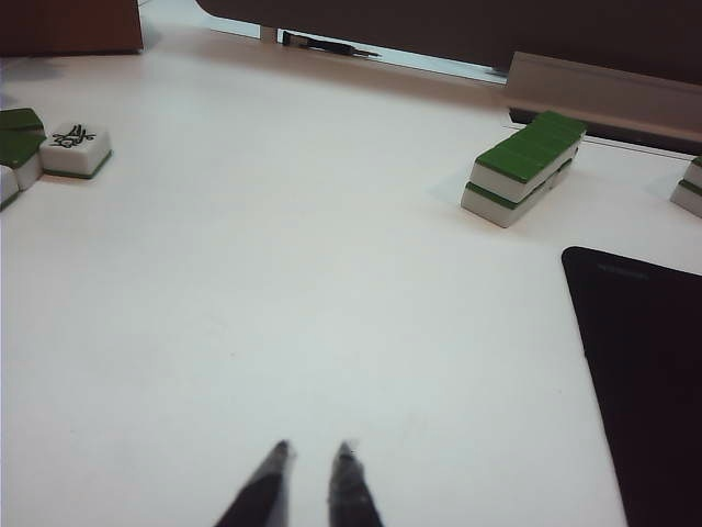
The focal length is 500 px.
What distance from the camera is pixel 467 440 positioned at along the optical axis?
0.779ft

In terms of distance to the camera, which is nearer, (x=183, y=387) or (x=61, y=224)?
(x=183, y=387)

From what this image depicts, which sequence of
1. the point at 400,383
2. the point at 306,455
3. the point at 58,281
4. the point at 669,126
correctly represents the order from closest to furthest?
1. the point at 306,455
2. the point at 400,383
3. the point at 58,281
4. the point at 669,126

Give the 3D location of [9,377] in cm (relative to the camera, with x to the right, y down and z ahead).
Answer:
(-16.0, 5.1, 22.7)

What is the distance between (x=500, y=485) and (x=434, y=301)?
119 mm

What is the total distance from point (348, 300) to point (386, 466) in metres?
0.11

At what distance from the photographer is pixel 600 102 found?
2.106 feet

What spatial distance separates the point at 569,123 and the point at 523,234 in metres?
0.15

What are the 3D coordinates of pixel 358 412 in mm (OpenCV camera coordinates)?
(-1, 71, 241)

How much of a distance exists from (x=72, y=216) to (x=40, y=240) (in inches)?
1.15

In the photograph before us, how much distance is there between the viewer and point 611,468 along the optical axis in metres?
0.24

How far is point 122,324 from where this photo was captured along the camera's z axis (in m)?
0.26

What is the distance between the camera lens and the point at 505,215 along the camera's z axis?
0.39m

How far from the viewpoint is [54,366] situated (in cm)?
23.6

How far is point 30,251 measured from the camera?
0.29m

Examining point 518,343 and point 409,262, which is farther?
point 409,262

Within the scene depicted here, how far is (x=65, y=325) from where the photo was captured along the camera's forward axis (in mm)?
255
